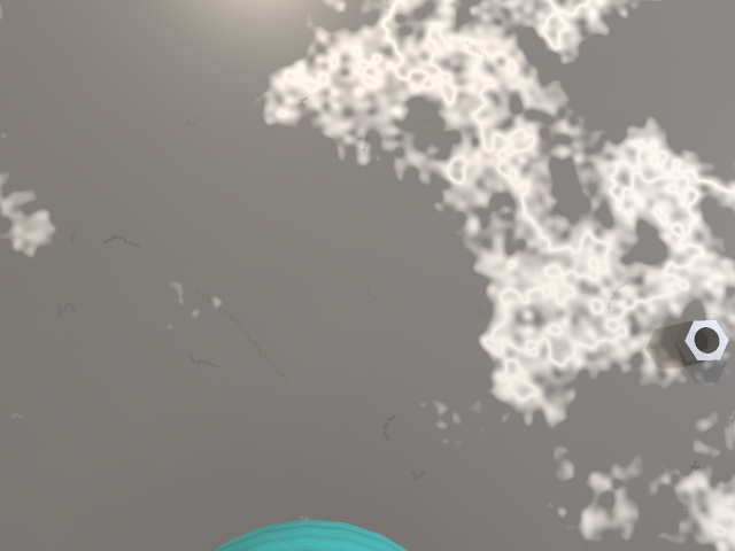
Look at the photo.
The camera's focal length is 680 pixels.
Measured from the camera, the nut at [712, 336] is 16.8 centimetres away.
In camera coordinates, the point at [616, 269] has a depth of 17.2 centimetres.
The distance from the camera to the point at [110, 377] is 16.0 centimetres.
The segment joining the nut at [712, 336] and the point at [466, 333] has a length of 6.1 centimetres.
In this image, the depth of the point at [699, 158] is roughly 17.8 centimetres.
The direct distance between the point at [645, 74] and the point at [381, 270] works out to 8.8 centimetres.
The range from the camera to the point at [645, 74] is 18.0 centimetres.
